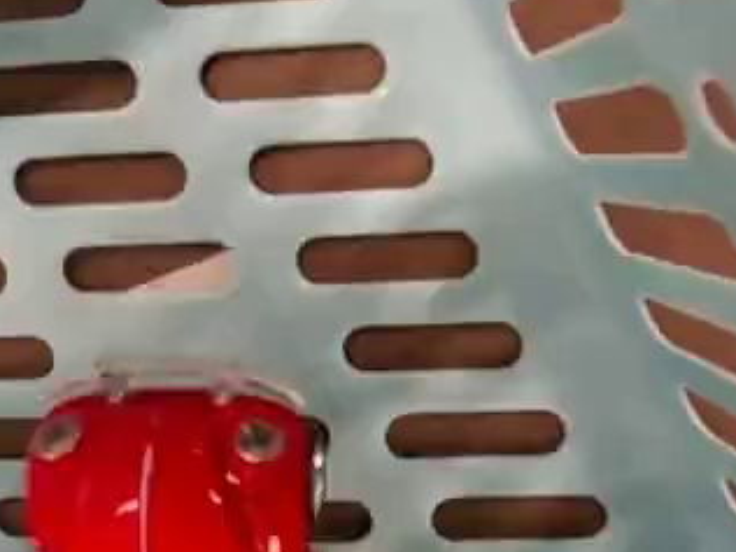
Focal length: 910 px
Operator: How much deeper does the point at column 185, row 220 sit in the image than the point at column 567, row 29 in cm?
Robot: 5.0 cm
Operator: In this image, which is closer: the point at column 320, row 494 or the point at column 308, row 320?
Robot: the point at column 320, row 494
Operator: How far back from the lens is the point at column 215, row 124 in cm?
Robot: 19.0 cm
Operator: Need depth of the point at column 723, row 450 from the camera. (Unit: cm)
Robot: 17.8 cm
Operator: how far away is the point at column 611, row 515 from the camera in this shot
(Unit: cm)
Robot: 20.5 cm
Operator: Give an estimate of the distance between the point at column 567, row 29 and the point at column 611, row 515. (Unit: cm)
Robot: 11.2 cm
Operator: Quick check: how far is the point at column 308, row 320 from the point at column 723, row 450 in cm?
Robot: 8.5 cm
